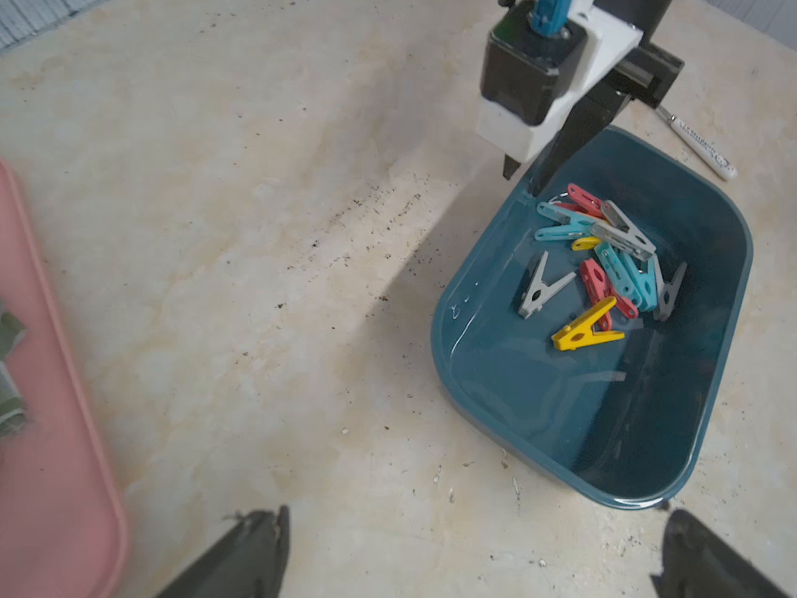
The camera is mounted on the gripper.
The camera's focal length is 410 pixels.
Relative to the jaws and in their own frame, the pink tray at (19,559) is 22 cm to the left, 12 cm down and 6 cm forward.
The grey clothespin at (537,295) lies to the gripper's right.
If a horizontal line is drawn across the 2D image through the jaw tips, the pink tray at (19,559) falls below it.
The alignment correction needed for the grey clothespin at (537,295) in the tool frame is 6 cm to the right and 6 cm down.
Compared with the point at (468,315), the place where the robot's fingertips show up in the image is lower.
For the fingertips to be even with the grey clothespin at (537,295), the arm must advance 21 cm.
